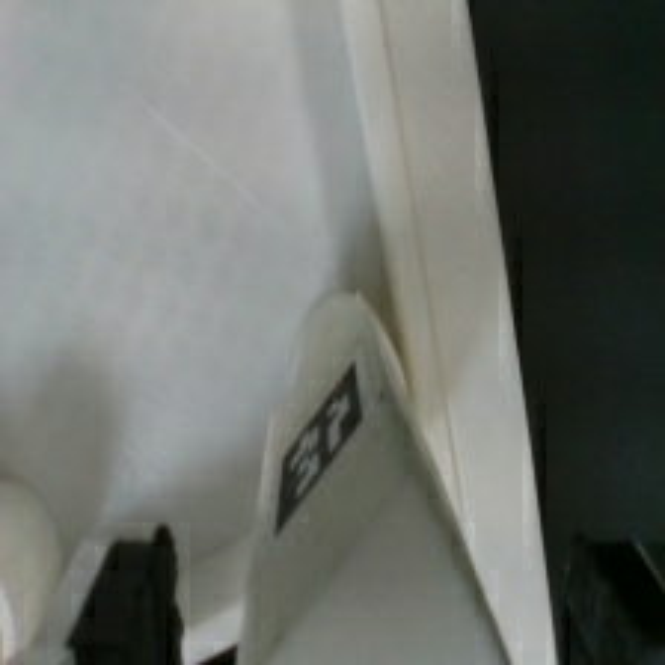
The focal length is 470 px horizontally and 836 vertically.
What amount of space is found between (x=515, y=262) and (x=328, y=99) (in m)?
0.067

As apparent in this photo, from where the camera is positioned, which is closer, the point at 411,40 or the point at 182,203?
the point at 411,40

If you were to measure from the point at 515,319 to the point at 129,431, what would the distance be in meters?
0.127

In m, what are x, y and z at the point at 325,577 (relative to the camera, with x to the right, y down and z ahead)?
(-0.002, 0.019, 0.063)

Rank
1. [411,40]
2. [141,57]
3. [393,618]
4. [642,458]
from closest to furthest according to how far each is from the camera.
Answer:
[393,618] → [411,40] → [141,57] → [642,458]

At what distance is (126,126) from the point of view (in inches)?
5.54

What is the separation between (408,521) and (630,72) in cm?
13.3

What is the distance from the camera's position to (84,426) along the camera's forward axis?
151mm

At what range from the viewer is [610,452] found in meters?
0.162

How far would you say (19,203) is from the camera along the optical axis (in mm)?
142

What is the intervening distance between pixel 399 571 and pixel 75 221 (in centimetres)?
12.5

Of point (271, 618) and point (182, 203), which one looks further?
point (182, 203)

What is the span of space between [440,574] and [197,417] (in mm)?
107

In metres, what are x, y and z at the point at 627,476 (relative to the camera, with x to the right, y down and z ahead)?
(0.101, 0.029, 0.164)

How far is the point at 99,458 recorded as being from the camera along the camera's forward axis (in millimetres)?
152

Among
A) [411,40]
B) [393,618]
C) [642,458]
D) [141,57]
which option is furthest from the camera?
[642,458]

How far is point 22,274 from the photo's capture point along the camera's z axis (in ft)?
0.473

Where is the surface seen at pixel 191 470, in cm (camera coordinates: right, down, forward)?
(-4.8, 2.7, 15.4)

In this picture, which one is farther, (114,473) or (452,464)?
(114,473)

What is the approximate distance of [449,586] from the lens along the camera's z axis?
0.064 m

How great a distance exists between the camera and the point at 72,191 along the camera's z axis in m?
0.142

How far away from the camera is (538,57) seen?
0.146 m

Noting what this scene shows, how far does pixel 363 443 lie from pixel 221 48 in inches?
3.67
